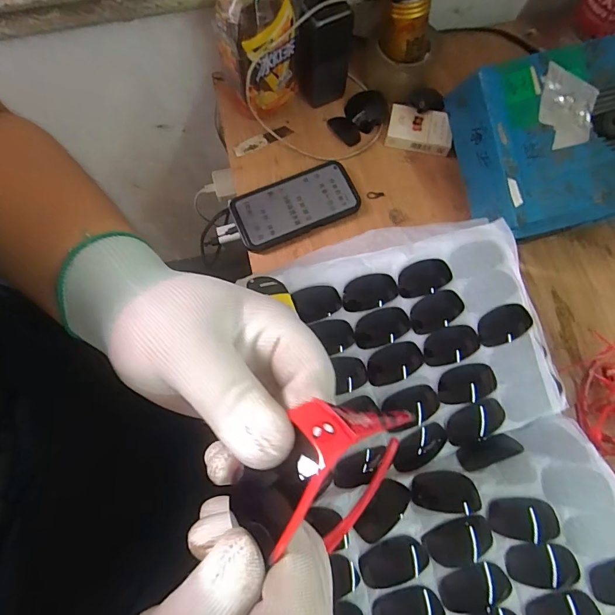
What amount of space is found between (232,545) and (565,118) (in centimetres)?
52.6

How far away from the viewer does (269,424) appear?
14.1 centimetres

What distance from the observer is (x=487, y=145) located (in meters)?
0.446

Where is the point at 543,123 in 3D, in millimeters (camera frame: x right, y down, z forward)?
(264, -205, 440)

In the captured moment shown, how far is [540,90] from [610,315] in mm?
289

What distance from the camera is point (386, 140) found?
0.560 m

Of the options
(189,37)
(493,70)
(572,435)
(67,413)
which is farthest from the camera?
(189,37)

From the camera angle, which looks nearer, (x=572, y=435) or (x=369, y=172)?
(x=572, y=435)

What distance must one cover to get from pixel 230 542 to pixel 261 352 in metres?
0.072

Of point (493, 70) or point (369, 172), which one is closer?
point (493, 70)

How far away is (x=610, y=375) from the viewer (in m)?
0.454

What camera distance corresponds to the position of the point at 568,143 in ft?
1.451

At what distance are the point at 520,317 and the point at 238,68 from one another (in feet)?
1.432

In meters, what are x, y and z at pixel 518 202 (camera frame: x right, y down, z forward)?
(0.231, -0.115, 0.432)

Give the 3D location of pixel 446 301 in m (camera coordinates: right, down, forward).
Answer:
(0.147, -0.006, 0.416)

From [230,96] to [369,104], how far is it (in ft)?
0.681

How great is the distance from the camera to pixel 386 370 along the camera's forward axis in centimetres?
39.7

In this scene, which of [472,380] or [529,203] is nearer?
[472,380]

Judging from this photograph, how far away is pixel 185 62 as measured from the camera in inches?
23.21

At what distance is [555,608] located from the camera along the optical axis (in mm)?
336

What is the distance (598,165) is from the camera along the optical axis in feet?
1.459

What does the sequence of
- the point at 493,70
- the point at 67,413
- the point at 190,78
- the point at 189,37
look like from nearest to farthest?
the point at 67,413, the point at 493,70, the point at 189,37, the point at 190,78

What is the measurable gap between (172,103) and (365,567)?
0.706 meters
